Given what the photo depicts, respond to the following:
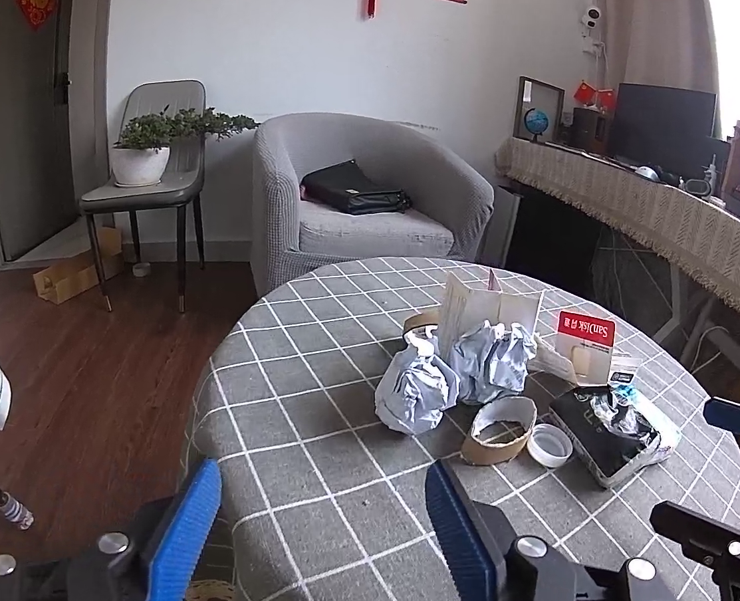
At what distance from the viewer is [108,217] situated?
1590mm

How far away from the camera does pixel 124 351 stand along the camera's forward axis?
107.7cm

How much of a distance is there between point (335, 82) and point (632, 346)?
1.494 m

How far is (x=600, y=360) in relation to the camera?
256 millimetres

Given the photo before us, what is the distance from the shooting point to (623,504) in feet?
0.647

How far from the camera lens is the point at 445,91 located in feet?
5.137

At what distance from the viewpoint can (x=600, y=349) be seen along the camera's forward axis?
0.259 metres

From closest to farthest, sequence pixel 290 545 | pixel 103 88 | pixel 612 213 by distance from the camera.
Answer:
pixel 290 545
pixel 612 213
pixel 103 88

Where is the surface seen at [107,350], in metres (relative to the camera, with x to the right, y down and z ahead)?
(-0.807, 0.134, 1.069)

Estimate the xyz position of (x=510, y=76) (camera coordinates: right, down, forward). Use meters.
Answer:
(0.647, -1.013, 1.554)

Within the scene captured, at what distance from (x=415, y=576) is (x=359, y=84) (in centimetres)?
169.0

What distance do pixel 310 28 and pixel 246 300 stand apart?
1129mm

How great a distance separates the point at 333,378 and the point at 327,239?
0.875 m

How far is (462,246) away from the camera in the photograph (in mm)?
1261

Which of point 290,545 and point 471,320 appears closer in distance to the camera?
point 290,545

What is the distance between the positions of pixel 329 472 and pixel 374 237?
99.1 cm

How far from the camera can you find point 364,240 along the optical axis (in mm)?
1146

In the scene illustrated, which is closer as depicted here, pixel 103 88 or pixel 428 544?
pixel 428 544

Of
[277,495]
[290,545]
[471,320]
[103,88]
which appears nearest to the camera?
[290,545]

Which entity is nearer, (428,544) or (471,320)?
(428,544)

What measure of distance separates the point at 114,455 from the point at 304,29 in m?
1.607

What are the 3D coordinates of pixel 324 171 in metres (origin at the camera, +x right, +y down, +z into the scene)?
(-0.157, -0.484, 1.465)

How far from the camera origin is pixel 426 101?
157.7cm
